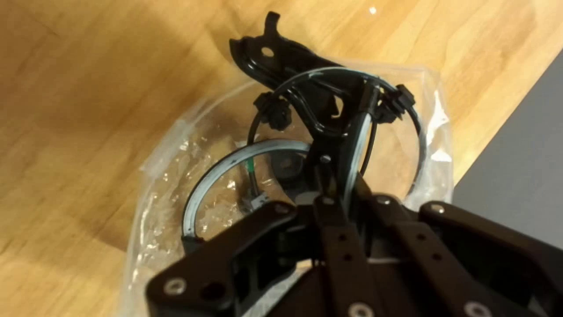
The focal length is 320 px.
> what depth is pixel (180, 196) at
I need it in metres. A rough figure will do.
Approximately 0.21m.
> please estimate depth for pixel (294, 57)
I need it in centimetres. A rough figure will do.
17cm from the camera.
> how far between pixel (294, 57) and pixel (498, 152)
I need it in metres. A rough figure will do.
Estimated: 0.71m.
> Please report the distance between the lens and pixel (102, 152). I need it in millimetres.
It's about 181mm away.
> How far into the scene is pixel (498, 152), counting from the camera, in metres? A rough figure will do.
Pixel (498, 152) sits about 0.71m away.
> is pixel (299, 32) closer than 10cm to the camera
no
